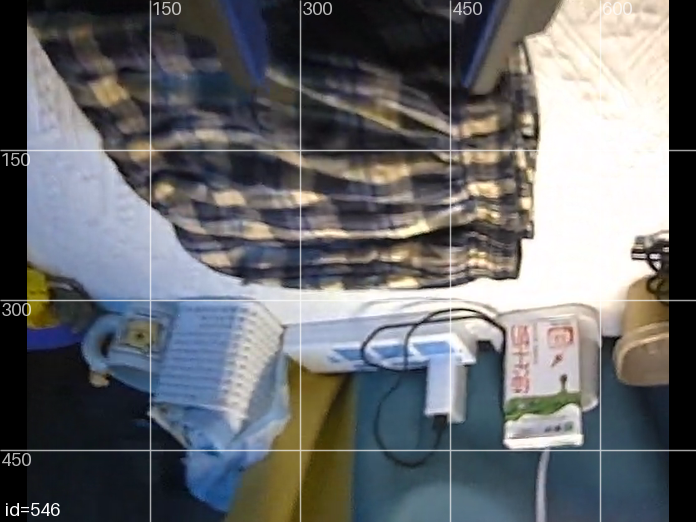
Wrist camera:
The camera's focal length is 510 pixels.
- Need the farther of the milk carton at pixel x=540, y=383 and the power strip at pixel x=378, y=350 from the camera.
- The power strip.
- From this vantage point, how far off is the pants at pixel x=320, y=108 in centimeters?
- Roughly 21.8 centimeters.
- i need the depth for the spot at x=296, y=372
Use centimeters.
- Roughly 55.8 centimeters.
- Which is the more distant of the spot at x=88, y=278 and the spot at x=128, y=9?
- The spot at x=88, y=278.
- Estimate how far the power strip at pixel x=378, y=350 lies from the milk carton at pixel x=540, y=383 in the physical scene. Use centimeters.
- Roughly 15.9 centimeters.
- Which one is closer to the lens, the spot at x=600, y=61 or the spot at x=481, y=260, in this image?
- The spot at x=600, y=61.
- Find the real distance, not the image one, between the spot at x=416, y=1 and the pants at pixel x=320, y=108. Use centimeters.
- Roughly 6.4 centimeters.
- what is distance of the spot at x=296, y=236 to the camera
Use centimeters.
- Roughly 31.0 centimeters.
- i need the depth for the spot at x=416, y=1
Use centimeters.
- Roughly 19.9 centimeters.
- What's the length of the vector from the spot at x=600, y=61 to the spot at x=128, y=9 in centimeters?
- Roughly 23.3 centimeters.
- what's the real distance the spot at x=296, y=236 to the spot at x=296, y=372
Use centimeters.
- Roughly 28.6 centimeters.
